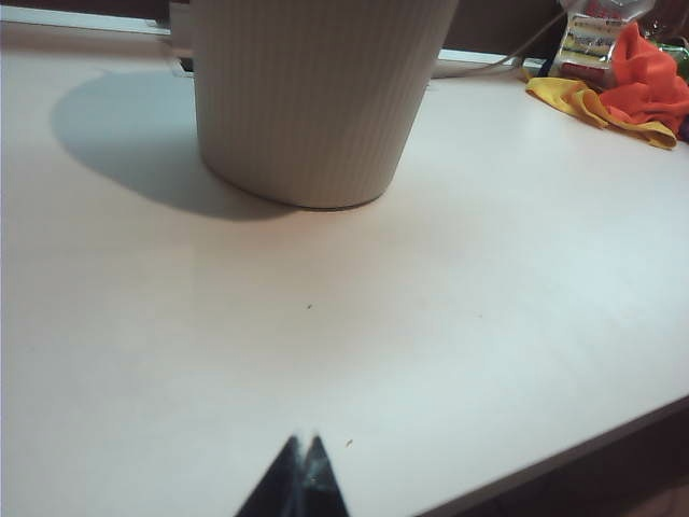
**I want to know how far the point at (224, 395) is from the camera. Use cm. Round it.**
26 centimetres

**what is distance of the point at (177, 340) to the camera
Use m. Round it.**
0.28 metres

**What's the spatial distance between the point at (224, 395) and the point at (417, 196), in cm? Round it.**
29 centimetres

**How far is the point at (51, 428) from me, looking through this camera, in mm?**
230 millimetres

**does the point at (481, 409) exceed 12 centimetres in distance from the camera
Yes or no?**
yes

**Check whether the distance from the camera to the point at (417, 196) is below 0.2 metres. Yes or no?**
no

